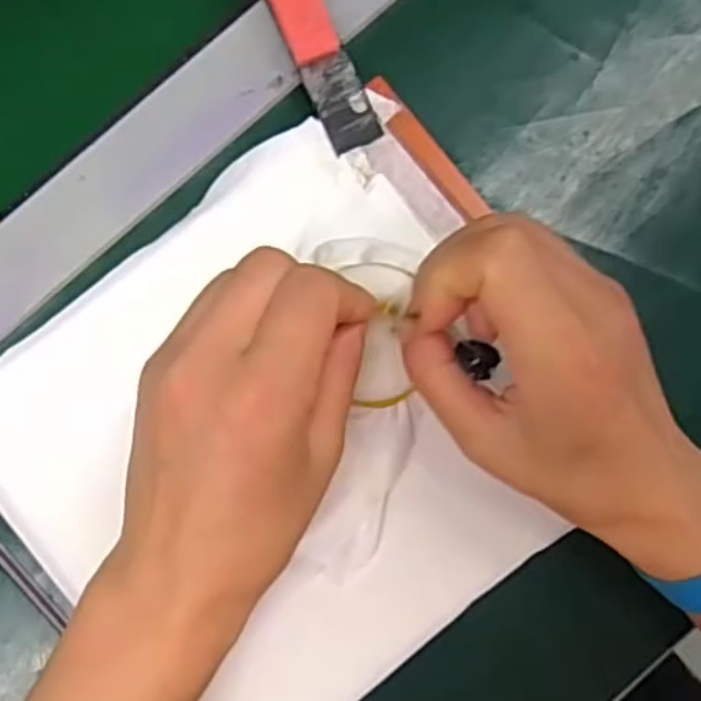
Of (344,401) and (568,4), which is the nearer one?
(344,401)

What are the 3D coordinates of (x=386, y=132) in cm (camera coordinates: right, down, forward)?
(1.5, -9.6, 36.0)

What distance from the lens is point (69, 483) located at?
33.4 centimetres

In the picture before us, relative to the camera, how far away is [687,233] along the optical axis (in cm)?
37.5

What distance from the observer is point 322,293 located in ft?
0.83

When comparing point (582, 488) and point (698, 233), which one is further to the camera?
point (698, 233)

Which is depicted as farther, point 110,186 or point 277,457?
point 110,186

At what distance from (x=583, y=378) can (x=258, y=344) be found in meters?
0.10

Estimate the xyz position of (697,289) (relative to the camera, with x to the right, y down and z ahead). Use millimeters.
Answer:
(155, -26, 371)

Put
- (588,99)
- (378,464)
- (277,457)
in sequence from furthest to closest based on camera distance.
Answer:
1. (588,99)
2. (378,464)
3. (277,457)

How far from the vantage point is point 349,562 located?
33.7cm

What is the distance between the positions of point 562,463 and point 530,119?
17.3 centimetres

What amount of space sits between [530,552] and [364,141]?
19.3 centimetres

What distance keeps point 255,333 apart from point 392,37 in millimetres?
189

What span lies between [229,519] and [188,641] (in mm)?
45

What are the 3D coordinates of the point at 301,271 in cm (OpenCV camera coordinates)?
(-1.6, -2.5, 25.9)

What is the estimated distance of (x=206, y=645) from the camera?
255 mm

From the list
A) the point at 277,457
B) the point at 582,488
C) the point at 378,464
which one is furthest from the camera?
the point at 378,464

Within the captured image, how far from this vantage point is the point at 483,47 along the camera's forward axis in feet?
1.23

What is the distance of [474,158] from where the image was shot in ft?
1.20

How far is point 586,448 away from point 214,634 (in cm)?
13.7

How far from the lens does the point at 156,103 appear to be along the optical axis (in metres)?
0.36

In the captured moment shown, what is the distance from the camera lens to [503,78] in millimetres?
375
